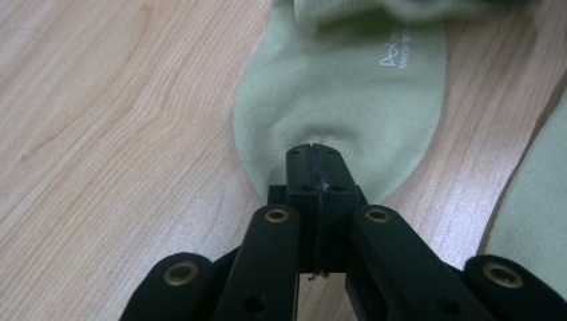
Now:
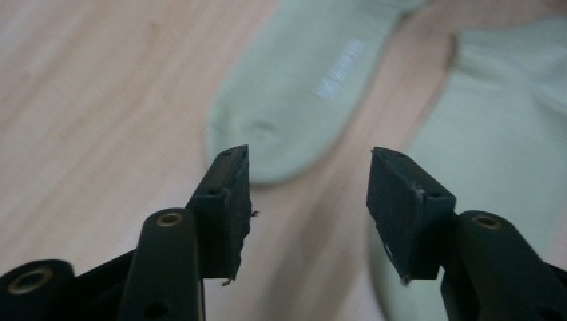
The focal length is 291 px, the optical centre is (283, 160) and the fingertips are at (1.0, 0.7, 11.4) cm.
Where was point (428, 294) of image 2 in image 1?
out of view
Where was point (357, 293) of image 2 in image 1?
out of view
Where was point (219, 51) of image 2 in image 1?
[233, 37]
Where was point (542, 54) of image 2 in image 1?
out of view
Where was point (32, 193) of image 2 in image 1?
out of view
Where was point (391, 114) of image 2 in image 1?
[491, 121]
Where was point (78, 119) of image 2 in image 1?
[47, 135]
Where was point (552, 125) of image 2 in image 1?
out of view
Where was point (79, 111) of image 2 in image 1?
[49, 124]
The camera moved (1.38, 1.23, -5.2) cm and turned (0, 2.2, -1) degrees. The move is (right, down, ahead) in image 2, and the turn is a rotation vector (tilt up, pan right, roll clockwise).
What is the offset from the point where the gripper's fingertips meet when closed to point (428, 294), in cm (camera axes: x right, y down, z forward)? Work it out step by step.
In image 1: out of view, so can't triangulate
Estimated depth ≈ 13.6 cm
Right of the camera = (x - centre x) · depth / focal length = (428 - 283) · 13.6 / 291 = 6.8 cm
Down from the camera = (y - centre y) · depth / focal length = (294 - 160) · 13.6 / 291 = 6.3 cm
Offset = (right, down, depth) - fingertips = (6.8, 6.3, 13.6) - (1.0, 0.7, 11.4) = (5.8, 5.6, 2.2) cm
Between the fingers? no
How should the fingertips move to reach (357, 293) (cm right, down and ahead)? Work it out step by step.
In image 1: out of view, so can't triangulate
Estimated depth ≈ 13.9 cm
Right of the camera = (x - centre x) · depth / focal length = (357 - 283) · 13.9 / 291 = 3.5 cm
Down from the camera = (y - centre y) · depth / focal length = (293 - 160) · 13.9 / 291 = 6.4 cm
Offset = (right, down, depth) - fingertips = (3.5, 6.4, 13.9) - (1.0, 0.7, 11.4) = (2.5, 5.7, 2.5) cm
Between the fingers? no
